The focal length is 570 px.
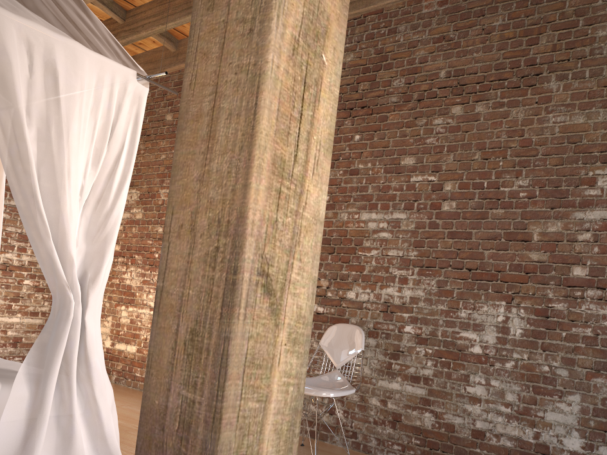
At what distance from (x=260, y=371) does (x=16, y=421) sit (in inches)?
71.9

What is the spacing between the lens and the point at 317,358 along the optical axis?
426 centimetres

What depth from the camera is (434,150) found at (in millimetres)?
3967

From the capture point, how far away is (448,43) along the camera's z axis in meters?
4.06

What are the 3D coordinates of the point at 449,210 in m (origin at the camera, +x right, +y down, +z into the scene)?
(0.99, -0.11, 3.82)

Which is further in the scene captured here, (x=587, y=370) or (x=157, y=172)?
(x=157, y=172)

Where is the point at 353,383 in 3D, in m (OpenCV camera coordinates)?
(0.36, 1.13, 4.03)

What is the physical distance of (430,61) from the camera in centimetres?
412

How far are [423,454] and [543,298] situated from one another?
4.22 feet

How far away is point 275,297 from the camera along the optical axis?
1.34m

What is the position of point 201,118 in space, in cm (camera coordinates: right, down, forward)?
(-24, -26, 142)

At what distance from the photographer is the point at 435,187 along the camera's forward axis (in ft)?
12.8

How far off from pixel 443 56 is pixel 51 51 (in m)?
2.54

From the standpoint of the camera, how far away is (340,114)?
4536mm

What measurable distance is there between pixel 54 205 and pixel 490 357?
2606mm

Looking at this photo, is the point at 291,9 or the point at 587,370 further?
the point at 587,370

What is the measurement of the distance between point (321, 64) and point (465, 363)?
2.64m

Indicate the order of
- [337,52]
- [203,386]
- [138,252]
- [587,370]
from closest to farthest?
[203,386] < [337,52] < [587,370] < [138,252]

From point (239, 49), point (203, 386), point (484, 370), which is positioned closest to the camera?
point (203, 386)

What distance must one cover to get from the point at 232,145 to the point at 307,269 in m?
0.35

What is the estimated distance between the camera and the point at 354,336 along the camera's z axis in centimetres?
392

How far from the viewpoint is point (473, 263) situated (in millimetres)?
3639

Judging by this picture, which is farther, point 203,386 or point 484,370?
point 484,370
